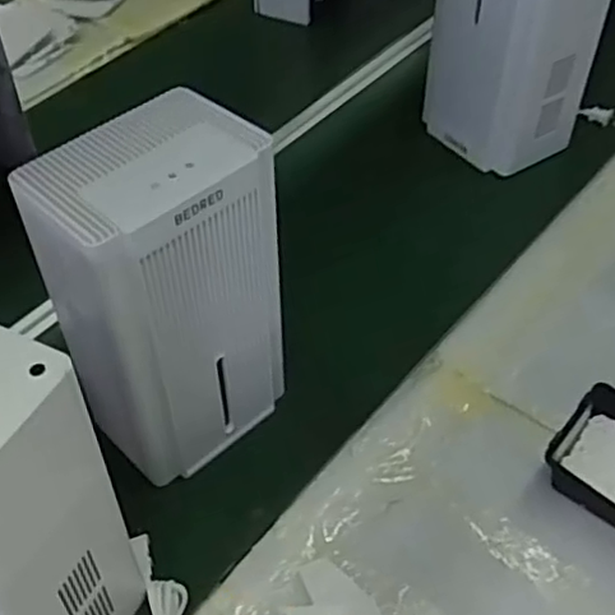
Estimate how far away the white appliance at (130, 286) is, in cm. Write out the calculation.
Opposite edges: (115, 117), (234, 443)
True size ≈ 34.2 cm
Size in pixels = √((234 − 115)² + (443 − 117)²) = 347 px
Focal length ≈ 760 px
Depth = focal length × true size ÷ size in pixels = 760 × 34.2 ÷ 347 = 74.9 cm
